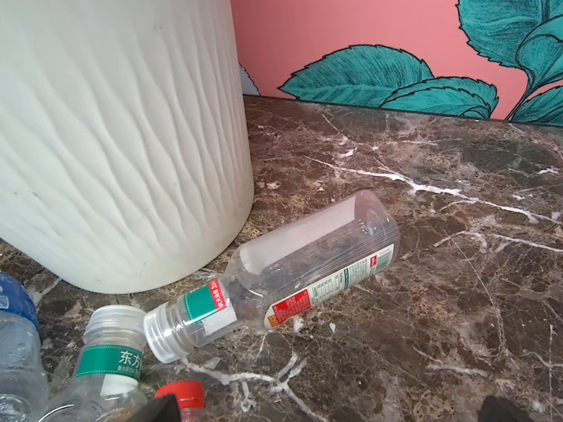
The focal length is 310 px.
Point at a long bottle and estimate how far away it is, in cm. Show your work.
Location: (313, 258)
Endpoints: (149, 344), (390, 215)
Size in pixels = √((390 − 149)² + (344 − 215)²) = 273 px
Real size ≈ 20.1 cm
Depth = focal length × real size ÷ size in pixels = 310 × 20.1 ÷ 273 = 22.8 cm
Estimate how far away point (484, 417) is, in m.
0.090
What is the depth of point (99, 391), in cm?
19.4
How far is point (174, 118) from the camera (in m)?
0.188
